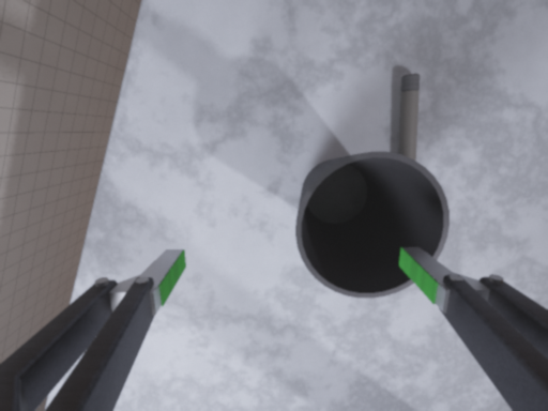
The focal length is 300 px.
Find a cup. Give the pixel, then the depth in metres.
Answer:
(368,222), 0.232 metres

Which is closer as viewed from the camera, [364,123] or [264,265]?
[364,123]

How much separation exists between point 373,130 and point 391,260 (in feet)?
0.353

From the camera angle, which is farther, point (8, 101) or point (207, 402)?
point (8, 101)

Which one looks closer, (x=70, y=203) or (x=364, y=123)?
(x=364, y=123)

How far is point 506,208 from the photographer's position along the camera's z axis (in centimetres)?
25.5

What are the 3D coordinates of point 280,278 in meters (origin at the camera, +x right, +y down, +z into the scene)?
(0.006, 0.065, 0.270)

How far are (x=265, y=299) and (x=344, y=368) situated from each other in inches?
4.18

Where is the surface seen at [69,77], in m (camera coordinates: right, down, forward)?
(-0.436, -0.272, 0.645)

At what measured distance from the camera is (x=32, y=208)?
677 mm

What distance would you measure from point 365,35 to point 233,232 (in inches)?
7.22

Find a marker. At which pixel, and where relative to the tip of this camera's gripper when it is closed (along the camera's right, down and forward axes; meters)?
(409, 115), offset (0.091, -0.093, 0.075)

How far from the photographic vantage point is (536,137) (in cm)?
24.2

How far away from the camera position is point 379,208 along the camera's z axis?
0.742 feet

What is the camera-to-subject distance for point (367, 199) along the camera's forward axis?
24.6 centimetres

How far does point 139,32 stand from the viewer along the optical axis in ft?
0.728

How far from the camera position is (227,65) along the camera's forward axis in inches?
8.96

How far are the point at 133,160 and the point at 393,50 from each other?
0.714 ft

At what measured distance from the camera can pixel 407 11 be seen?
220mm
